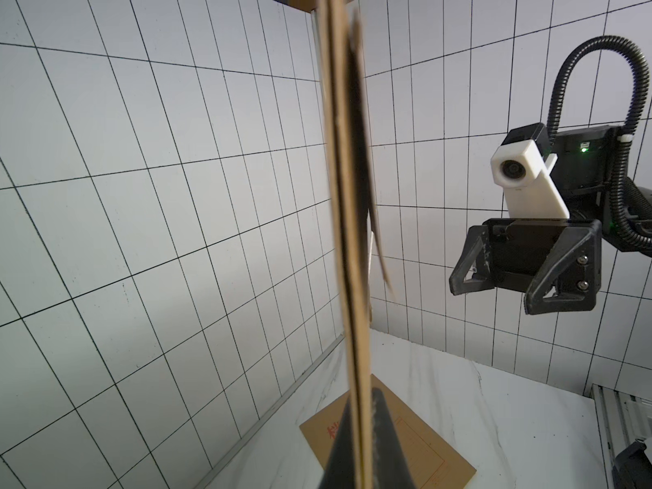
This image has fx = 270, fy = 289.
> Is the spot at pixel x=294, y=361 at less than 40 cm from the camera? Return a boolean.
False
